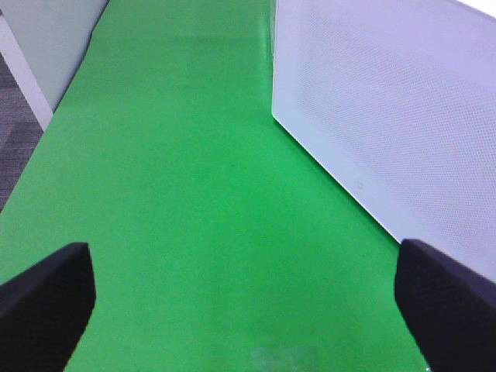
<question>Relative to my fingertips, how far to the side is the green cover seen at <238, 261> (mm)? Roughly is fine.</question>
<answer>5 mm to the left</answer>
<question>Say the depth of the green cover seen at <238, 261>. [mm] Roughly is fine.</question>
<answer>408 mm</answer>
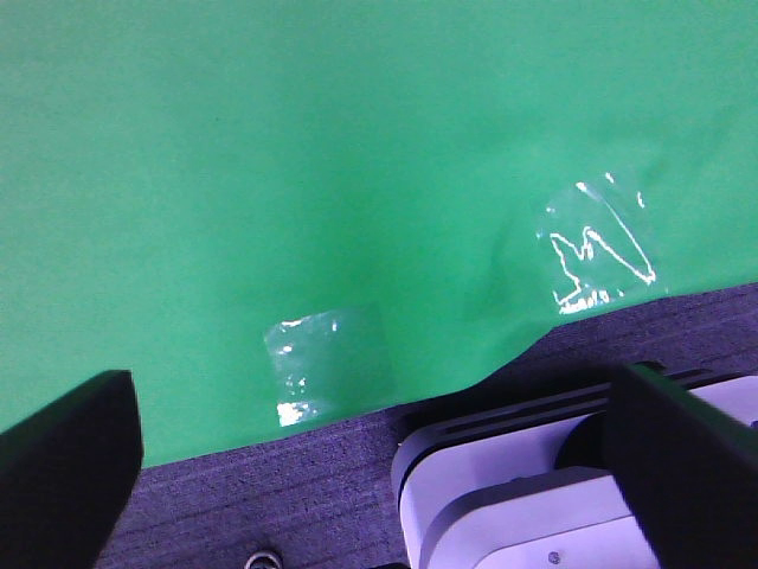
<question>Relative to my fingertips, how far to the side is the green cover seen at <225, 171> (mm)? Roughly is fine.</question>
<answer>71 mm to the left</answer>
<question>Say the depth of the green cover seen at <225, 171>. [mm] Roughly is fine.</question>
<answer>287 mm</answer>
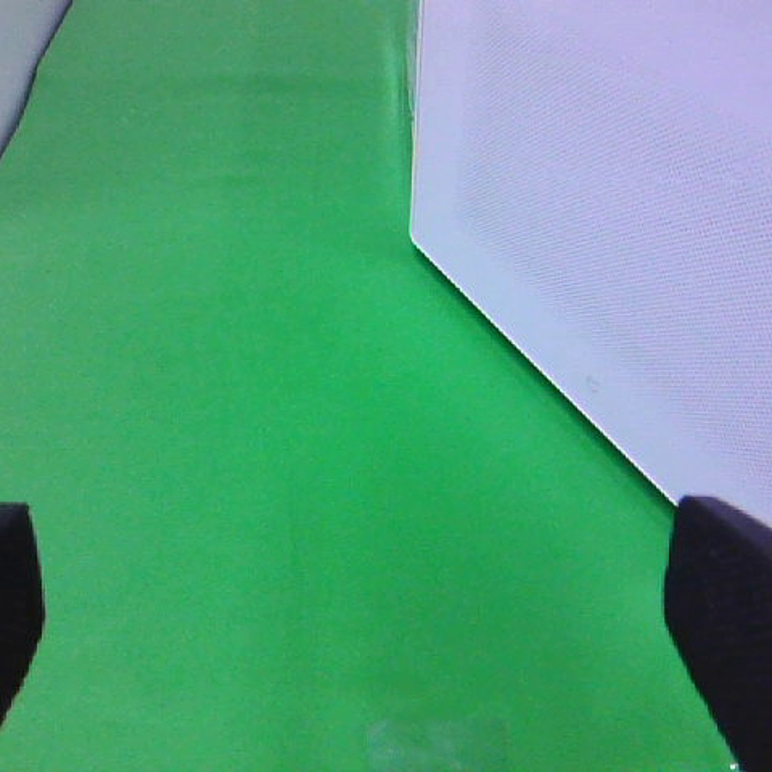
<question>Relative to my fingertips, how far to the side is the green cover seen at <340, 542> (mm)? Roughly is fine.</question>
<answer>5 mm to the left</answer>
<question>Say the depth of the green cover seen at <340, 542>. [mm] Roughly is fine.</question>
<answer>408 mm</answer>
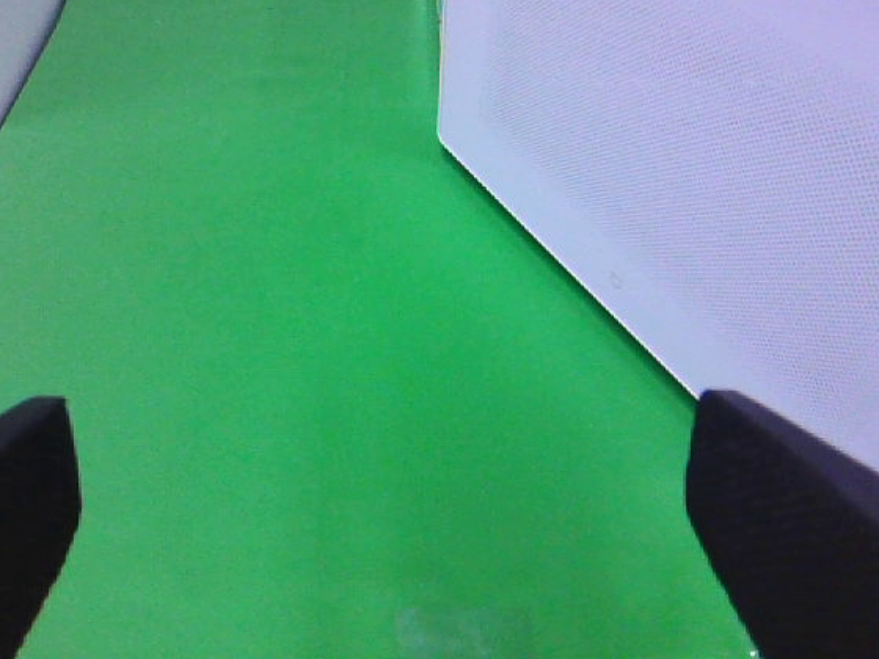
<question>Relative to my fingertips, how far to the side is the green cover seen at <369, 435> (mm)? Roughly is fine.</question>
<answer>5 mm to the left</answer>
<question>Say the depth of the green cover seen at <369, 435>. [mm] Roughly is fine.</question>
<answer>408 mm</answer>
